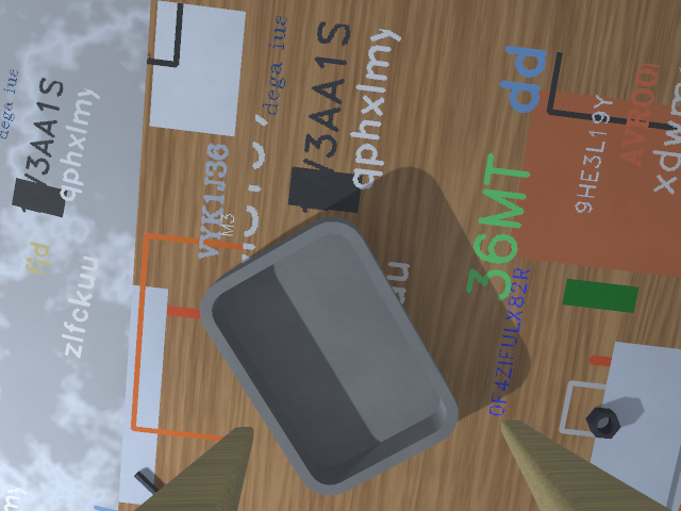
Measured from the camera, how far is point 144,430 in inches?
11.77

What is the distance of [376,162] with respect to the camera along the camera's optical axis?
0.277 meters

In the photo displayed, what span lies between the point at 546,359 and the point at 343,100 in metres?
0.157

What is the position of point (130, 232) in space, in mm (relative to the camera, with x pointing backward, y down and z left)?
(-284, -11, 99)

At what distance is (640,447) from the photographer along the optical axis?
302 mm

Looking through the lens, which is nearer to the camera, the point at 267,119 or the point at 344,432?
the point at 267,119

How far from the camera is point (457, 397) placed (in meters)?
0.297

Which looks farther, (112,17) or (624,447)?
(624,447)

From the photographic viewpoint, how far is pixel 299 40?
268 mm

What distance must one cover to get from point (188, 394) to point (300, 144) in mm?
133

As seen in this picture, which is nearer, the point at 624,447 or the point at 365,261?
the point at 365,261

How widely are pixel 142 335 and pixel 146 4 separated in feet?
0.497

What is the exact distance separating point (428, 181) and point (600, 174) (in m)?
0.079

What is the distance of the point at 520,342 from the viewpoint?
29.2 cm

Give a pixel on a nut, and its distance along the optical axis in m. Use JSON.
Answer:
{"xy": [607, 429], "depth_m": 0.297}

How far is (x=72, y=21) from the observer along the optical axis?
26.8cm

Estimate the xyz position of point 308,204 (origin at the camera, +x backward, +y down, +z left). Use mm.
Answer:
(-280, -23, 15)

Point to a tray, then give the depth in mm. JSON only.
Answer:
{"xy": [329, 357], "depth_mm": 290}

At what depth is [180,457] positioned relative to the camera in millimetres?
302
